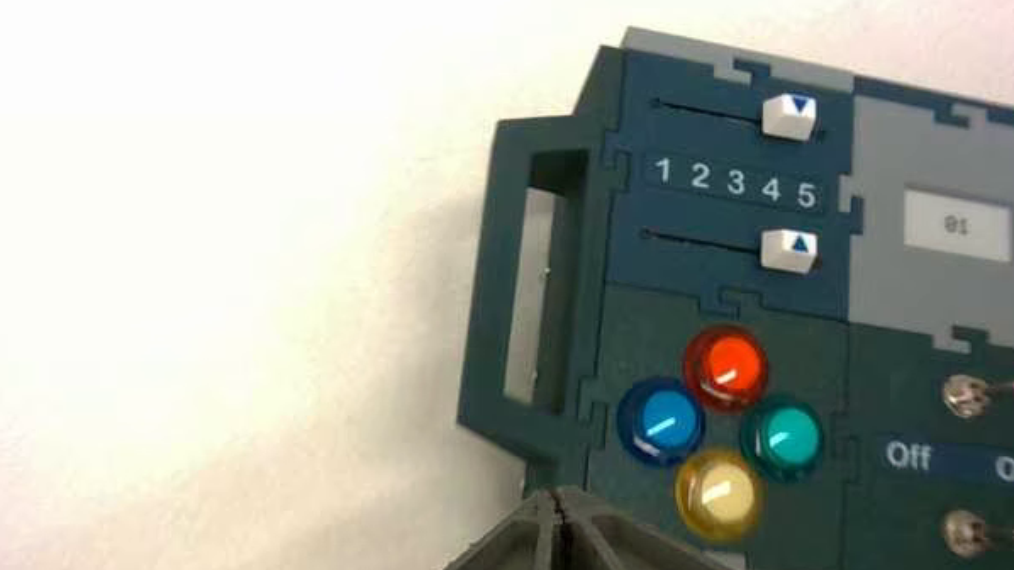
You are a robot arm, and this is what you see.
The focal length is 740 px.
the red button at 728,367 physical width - 30 millimetres
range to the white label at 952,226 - 302 millimetres
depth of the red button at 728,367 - 267 millimetres
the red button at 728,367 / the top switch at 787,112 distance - 103 millimetres
